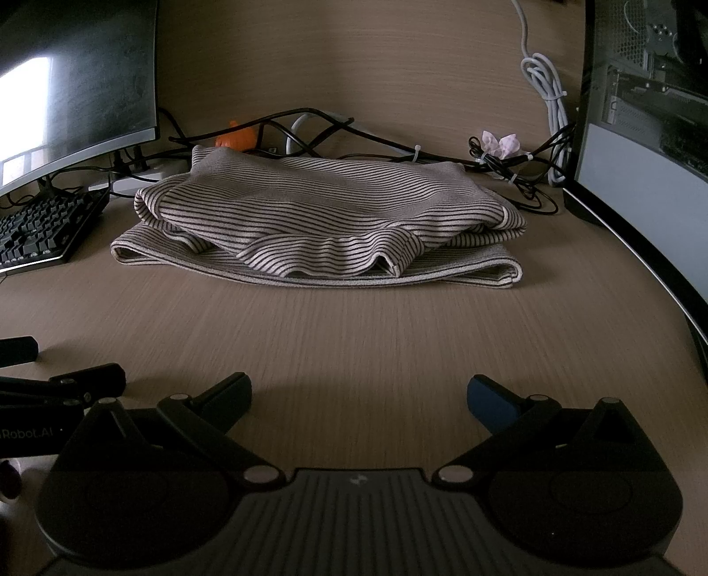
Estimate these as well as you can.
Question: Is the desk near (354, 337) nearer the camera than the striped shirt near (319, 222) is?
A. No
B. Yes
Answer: B

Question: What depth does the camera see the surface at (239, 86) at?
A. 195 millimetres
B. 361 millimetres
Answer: B

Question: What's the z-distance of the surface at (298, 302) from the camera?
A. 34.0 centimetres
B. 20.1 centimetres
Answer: B

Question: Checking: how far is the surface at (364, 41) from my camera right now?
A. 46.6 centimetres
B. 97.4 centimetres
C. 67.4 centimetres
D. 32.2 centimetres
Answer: D

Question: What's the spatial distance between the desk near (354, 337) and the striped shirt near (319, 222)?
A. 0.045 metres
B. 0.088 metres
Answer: B

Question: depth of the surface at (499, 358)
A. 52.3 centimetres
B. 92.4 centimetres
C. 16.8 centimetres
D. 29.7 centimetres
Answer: C

